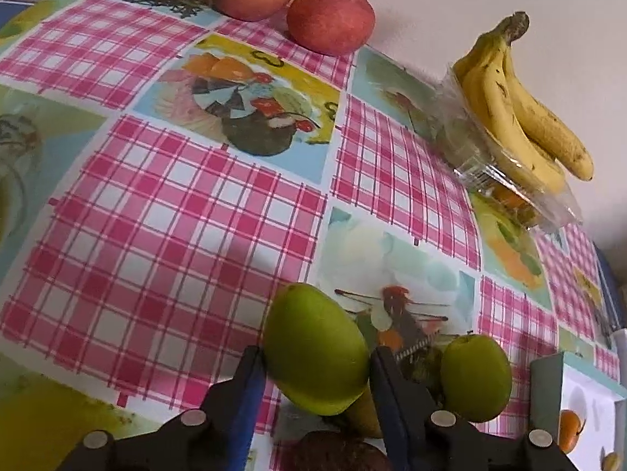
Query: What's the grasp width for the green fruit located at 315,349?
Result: 44 millimetres
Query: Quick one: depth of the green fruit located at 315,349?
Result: 104 millimetres
